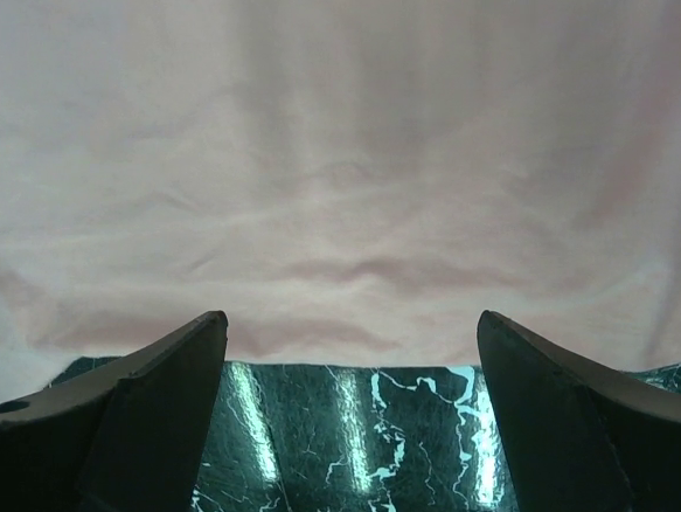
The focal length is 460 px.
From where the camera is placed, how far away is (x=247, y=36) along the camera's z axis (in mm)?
192

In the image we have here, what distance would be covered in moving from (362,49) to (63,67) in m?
0.14

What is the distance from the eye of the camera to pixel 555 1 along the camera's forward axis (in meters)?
0.16

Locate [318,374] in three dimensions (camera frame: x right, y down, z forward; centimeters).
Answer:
(-1.3, 7.0, 26.9)

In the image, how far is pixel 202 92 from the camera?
0.682ft

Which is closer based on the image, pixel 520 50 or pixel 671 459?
pixel 671 459

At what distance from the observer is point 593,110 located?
6.73 inches

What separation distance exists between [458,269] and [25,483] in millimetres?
184

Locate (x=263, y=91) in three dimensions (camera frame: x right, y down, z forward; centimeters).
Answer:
(-3.3, -7.1, 20.1)

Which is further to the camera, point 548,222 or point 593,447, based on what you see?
point 548,222

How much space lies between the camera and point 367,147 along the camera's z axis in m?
0.20

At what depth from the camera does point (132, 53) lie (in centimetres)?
20.8

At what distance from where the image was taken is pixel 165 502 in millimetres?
102

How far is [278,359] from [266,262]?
6.4 cm

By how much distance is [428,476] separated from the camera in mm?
285

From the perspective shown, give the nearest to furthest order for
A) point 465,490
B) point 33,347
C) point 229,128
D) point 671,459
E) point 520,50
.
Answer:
point 671,459 < point 520,50 < point 229,128 < point 465,490 < point 33,347

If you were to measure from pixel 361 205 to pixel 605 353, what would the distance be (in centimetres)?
13.7

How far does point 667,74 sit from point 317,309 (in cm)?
18.2

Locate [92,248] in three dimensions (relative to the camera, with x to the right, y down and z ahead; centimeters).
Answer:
(-14.2, -0.4, 26.6)

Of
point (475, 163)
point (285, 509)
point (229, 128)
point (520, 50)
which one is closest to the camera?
point (520, 50)

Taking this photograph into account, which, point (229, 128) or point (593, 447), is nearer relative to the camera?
point (593, 447)

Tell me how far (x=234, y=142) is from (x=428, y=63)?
0.308 feet

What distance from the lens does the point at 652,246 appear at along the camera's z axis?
0.615ft
